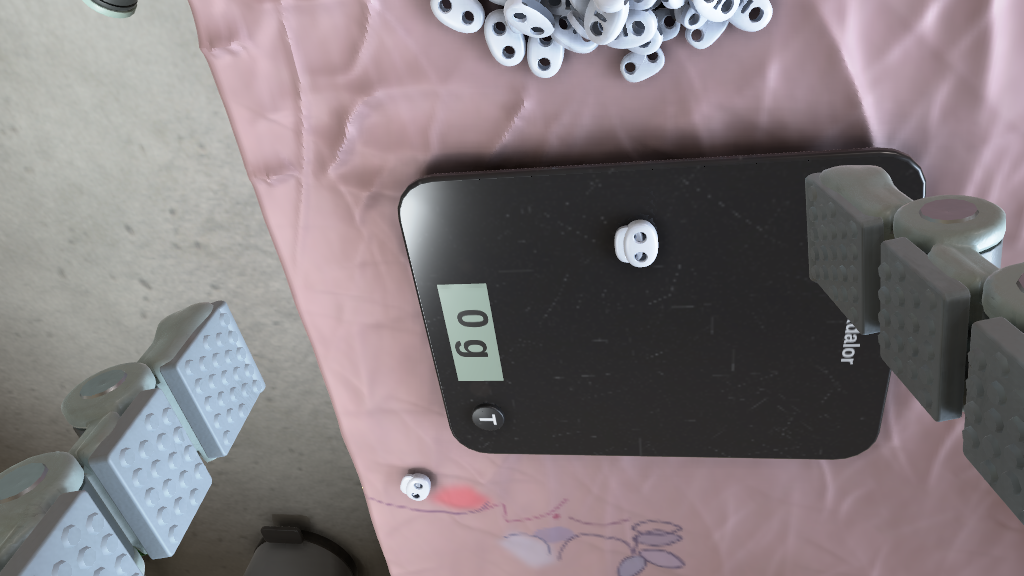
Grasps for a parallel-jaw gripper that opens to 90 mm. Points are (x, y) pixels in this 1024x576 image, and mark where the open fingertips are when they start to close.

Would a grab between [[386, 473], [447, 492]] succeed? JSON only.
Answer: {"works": true}

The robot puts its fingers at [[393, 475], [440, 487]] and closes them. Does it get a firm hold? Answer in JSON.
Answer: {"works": true}

